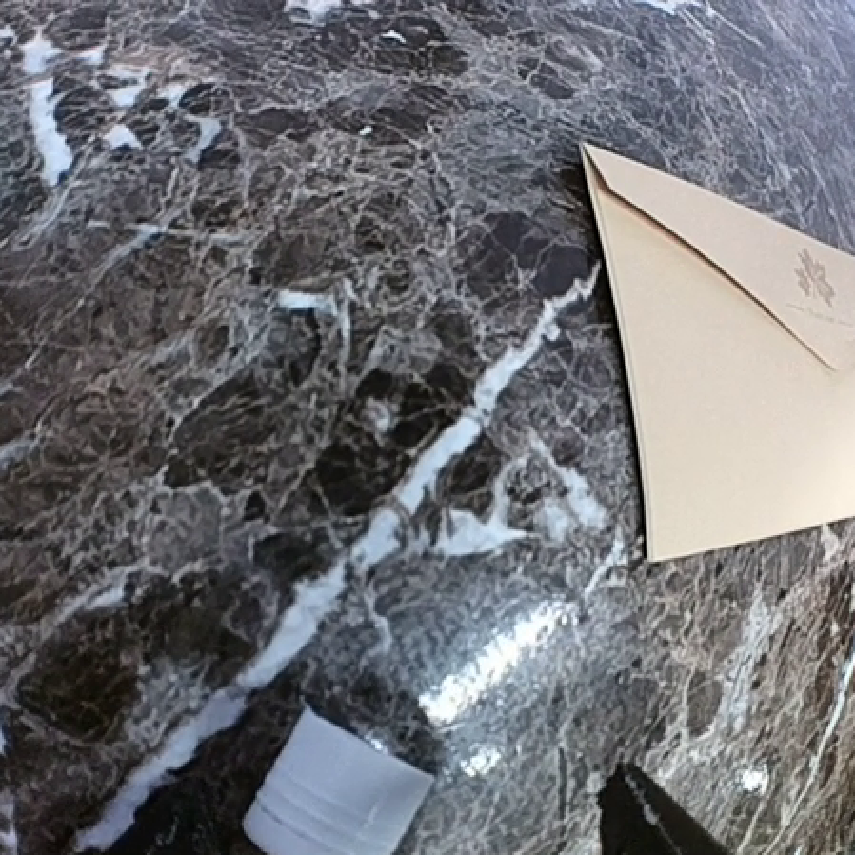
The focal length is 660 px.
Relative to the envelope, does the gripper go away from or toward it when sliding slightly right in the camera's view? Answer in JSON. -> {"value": "toward"}
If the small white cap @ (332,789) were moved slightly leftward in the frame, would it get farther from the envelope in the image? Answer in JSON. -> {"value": "yes"}
